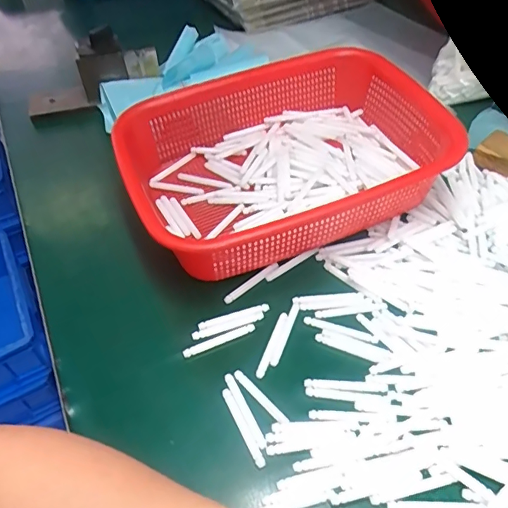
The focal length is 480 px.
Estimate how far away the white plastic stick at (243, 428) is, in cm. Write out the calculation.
Edges: (224, 388), (262, 467)
Real size ≈ 6.0 cm
Size in pixels = √((262 − 224)² + (467 − 388)²) = 88 px
Distance from the camera = focal length × real size / size in pixels = 480 × 6.0 / 88 = 32.7 cm
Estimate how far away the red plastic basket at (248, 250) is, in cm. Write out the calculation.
Edges: (140, 222), (456, 116)
Real size ≈ 31.6 cm
Size in pixels = √((456 − 140)² + (222 − 116)²) = 333 px
Distance from the camera = focal length × real size / size in pixels = 480 × 31.6 / 333 = 45.5 cm
